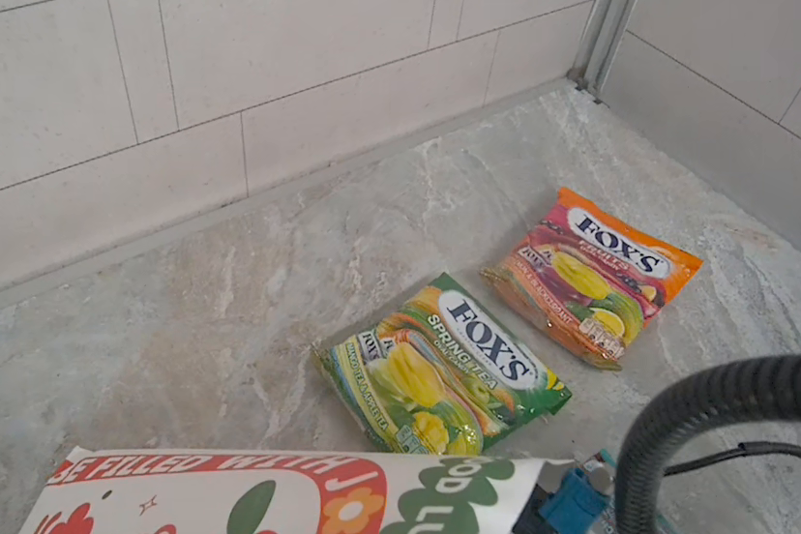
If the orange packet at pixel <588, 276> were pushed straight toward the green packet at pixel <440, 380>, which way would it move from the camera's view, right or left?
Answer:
left
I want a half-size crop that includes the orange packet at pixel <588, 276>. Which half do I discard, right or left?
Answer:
left
